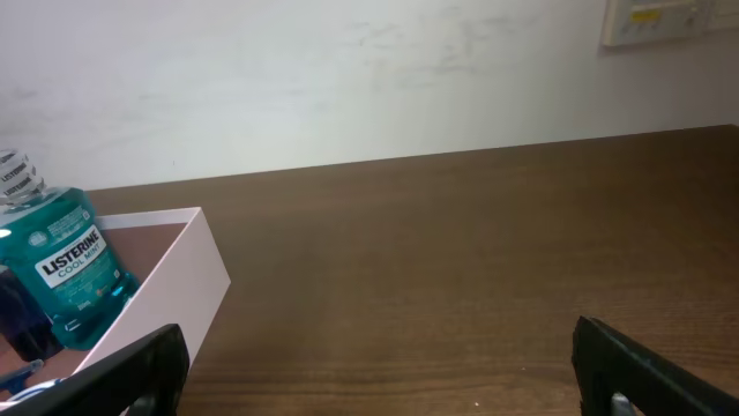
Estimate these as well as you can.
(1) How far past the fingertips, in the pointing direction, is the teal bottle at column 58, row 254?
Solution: 7.1 in
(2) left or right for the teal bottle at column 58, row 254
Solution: left
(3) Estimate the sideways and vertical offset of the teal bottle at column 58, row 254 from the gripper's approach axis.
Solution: left by 9.7 in and down by 3.4 in
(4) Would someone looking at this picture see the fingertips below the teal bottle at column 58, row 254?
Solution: yes
